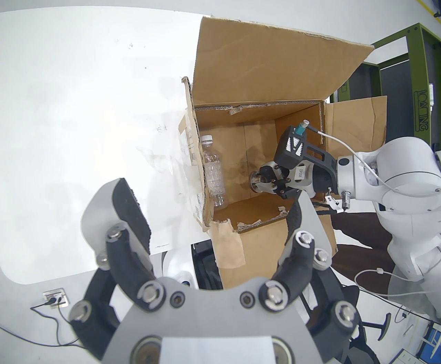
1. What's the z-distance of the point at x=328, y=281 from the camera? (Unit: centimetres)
About 7.3 centimetres
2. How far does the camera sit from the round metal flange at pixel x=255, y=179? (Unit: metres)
About 0.398 metres
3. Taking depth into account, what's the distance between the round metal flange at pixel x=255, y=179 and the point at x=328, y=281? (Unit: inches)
About 13.1 inches
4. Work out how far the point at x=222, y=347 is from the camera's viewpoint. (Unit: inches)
About 1.8 inches
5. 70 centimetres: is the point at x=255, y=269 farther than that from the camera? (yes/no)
No
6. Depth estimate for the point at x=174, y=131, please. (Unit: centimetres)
About 41.2 centimetres
